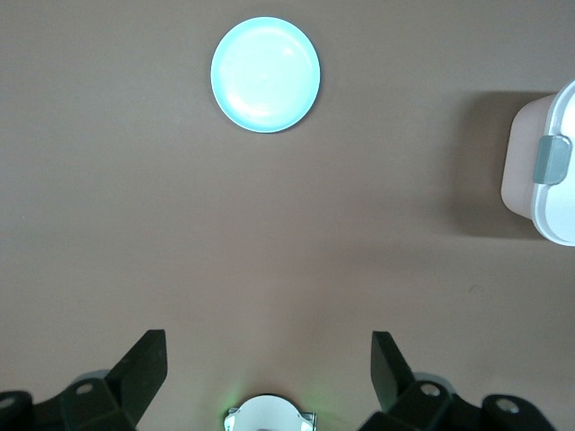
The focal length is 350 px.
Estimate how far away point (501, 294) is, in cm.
67.1
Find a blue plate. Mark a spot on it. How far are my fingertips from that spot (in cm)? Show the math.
Where the fingertips would meet: at (268, 350), depth ≈ 16.4 cm
Blue plate: at (264, 63), depth ≈ 59.3 cm
Ahead = object depth − fingertip depth = 59.3 − 16.4 = 42.9 cm
Right of the fingertips ≈ -3.4 cm
Down from the fingertips ≈ -32.9 cm
Straight-line distance = √(ahead² + right² + down²) = √(42.9² + (-3.4)² + (-32.9)²) = 54.2 cm
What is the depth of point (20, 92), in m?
0.626
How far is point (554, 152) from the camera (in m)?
0.462
